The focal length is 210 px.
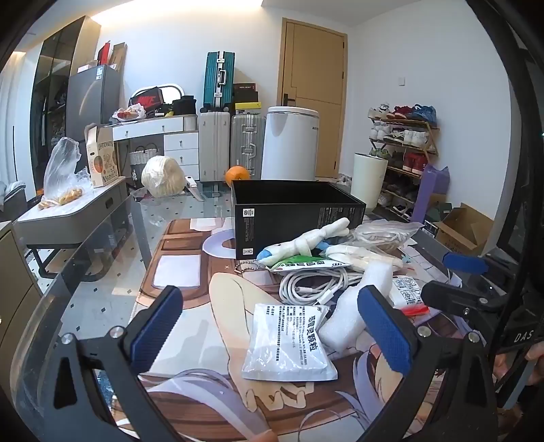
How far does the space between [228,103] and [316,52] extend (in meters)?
1.431

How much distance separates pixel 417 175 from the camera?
1262mm

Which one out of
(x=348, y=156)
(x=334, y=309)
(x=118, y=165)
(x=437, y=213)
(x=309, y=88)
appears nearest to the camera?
(x=334, y=309)

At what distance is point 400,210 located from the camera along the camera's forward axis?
155.8cm

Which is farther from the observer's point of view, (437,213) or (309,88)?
(309,88)

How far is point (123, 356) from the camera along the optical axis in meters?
0.047

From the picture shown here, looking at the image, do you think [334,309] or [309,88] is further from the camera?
[309,88]

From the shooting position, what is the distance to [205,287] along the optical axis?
20.9 centimetres

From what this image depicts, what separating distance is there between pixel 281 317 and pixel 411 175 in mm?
1675

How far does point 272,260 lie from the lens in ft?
0.745

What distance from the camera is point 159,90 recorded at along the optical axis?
1.657 meters

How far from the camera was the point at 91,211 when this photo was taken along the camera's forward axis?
673mm

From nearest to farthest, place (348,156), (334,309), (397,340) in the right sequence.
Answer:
(397,340), (334,309), (348,156)

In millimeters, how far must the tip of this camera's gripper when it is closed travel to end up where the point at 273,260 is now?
97

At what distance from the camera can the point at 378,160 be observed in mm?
399

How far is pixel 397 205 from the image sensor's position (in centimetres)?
159.3

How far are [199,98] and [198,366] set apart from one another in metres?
2.179

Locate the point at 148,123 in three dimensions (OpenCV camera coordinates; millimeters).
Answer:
(-1143, -958, 1539)

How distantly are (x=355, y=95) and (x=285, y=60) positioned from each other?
95.7cm

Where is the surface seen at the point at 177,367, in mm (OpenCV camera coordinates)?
(-71, 108, 121)

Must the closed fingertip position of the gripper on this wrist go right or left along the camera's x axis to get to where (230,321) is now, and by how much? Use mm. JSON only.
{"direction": "left", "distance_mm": 37}

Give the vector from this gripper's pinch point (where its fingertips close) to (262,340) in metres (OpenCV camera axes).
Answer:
(-0.006, 0.057, 0.019)

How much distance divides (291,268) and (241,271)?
76mm

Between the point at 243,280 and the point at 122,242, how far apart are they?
0.216 meters

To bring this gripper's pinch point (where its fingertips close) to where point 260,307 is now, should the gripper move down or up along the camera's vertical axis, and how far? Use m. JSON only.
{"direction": "down", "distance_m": 0.041}

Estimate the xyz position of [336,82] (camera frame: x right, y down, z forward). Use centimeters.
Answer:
(85.8, -187.5, 215.4)

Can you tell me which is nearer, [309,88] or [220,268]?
[220,268]
